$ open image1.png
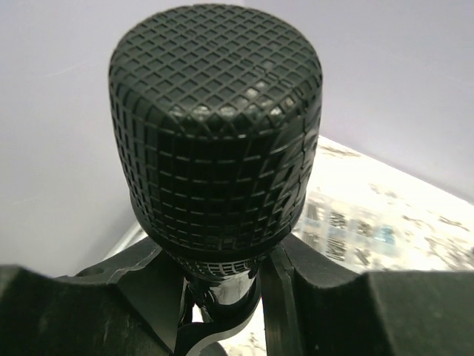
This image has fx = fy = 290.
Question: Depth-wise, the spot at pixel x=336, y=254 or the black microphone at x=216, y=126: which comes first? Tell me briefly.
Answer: the black microphone at x=216, y=126

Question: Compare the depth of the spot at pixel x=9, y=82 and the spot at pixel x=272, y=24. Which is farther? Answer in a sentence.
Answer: I think the spot at pixel x=9, y=82.

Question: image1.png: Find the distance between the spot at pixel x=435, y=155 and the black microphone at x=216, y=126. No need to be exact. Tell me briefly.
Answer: Around 29 in.

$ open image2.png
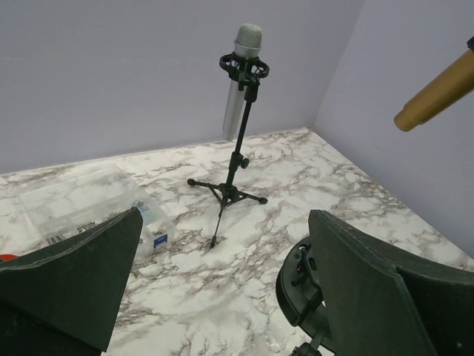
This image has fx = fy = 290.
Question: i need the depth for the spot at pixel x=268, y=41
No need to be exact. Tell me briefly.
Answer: Roughly 30 in from the viewpoint.

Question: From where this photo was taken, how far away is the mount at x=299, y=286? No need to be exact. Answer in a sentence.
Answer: I'd say 9 in.

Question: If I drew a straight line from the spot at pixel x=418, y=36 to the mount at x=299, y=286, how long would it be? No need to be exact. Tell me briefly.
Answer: ~33 in

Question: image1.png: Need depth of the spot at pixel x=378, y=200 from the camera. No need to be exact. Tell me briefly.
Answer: About 25 in from the camera.

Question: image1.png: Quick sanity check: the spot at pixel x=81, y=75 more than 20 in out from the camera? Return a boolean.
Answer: False

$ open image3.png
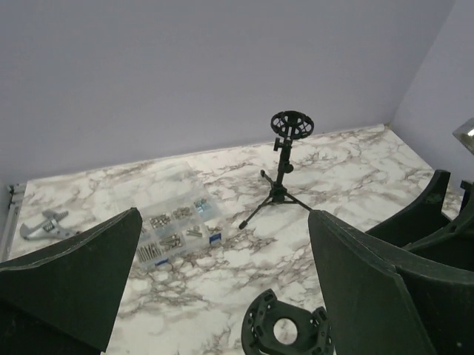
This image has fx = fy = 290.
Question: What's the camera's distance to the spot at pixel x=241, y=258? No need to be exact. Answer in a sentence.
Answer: The camera is 24 in from the spot at pixel x=241, y=258.

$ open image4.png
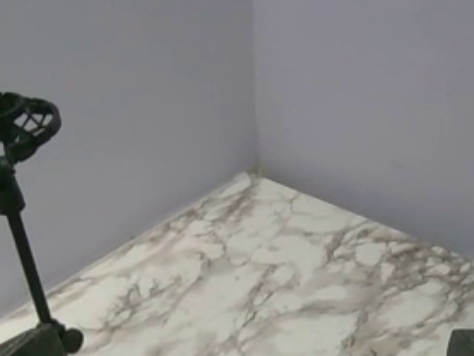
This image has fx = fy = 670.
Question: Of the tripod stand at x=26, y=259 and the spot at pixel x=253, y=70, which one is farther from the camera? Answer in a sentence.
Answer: I think the spot at pixel x=253, y=70.

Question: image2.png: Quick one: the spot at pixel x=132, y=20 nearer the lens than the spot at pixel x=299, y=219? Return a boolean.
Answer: True

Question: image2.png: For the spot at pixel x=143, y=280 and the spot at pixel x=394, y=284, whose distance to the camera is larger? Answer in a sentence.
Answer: The farther one is the spot at pixel x=143, y=280.

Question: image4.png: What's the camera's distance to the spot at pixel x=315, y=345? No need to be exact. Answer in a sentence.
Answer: That's 29 in.

